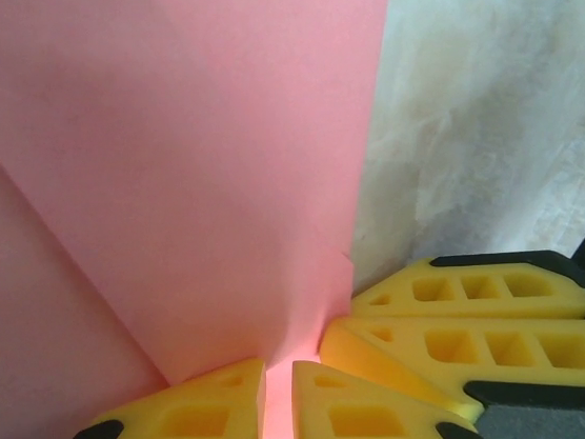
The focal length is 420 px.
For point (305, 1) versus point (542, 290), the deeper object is point (542, 290).
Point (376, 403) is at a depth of 7.0 cm.
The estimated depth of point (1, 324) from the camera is 5.3 cm.
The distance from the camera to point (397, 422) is 6.7 cm.
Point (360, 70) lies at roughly 8.1 cm from the camera.
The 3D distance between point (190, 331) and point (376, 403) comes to 3.5 cm.
